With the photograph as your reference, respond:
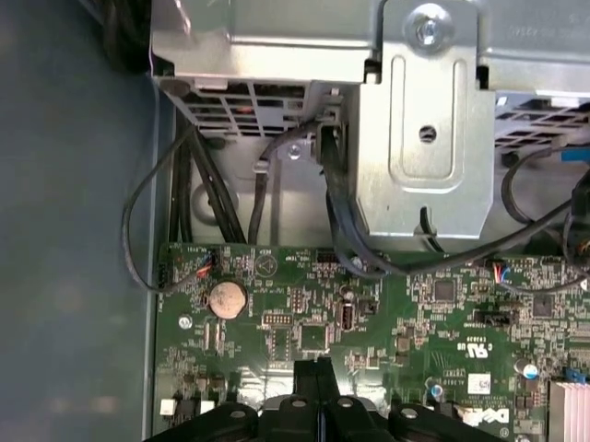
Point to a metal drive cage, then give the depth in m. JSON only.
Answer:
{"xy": [424, 138], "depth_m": 0.127}

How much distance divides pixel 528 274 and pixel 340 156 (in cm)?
14.5

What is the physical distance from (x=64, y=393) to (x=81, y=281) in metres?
0.04

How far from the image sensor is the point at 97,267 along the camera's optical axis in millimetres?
143

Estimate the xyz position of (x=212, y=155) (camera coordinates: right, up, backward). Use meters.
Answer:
(-0.049, 0.043, -0.223)

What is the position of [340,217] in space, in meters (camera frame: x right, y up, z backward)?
(0.018, 0.003, -0.141)

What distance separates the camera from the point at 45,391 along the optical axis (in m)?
0.11

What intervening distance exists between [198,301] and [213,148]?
0.09 m

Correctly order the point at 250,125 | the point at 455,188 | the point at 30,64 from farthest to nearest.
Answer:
the point at 250,125 → the point at 455,188 → the point at 30,64

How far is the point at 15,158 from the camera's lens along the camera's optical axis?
0.319 ft

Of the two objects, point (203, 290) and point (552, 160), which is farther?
point (552, 160)

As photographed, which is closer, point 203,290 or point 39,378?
point 39,378

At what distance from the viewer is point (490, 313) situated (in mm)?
208

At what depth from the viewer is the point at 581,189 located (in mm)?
163

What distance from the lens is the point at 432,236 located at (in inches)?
5.01

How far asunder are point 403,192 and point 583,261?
0.15 metres

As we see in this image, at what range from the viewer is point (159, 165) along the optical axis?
17.9 cm

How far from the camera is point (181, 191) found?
0.720 feet
